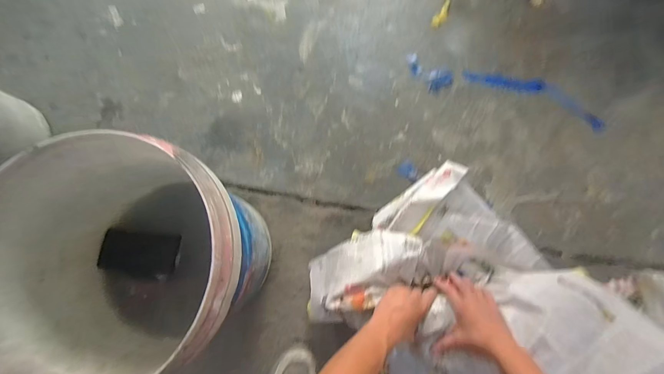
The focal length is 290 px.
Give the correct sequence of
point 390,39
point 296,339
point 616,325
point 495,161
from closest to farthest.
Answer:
point 616,325 → point 296,339 → point 495,161 → point 390,39

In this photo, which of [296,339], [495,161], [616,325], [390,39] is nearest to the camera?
[616,325]

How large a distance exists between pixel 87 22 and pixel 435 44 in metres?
0.938

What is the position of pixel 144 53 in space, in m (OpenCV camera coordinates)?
(-0.493, -0.350, 0.760)

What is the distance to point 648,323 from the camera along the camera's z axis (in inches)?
17.96

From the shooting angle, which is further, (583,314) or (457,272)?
(457,272)

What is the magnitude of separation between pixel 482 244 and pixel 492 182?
15.7 cm

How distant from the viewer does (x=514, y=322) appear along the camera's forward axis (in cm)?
50.9

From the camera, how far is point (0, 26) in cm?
76.6

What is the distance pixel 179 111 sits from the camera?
0.727m

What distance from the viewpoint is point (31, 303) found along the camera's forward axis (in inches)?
15.05

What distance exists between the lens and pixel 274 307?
2.119ft

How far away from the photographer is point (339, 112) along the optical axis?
28.92 inches

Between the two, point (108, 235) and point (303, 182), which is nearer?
point (108, 235)

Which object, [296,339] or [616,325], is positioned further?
[296,339]

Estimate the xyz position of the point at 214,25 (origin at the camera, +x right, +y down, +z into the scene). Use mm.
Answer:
(-320, -442, 791)

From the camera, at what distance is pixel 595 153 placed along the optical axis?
702 millimetres

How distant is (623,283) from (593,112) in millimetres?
448

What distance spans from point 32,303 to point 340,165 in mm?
567

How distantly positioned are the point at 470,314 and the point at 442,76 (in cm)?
57.1

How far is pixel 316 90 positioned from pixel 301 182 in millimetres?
245

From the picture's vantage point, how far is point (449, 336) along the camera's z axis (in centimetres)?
51.9

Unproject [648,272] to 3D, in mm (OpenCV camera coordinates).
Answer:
(554, 150, 507)
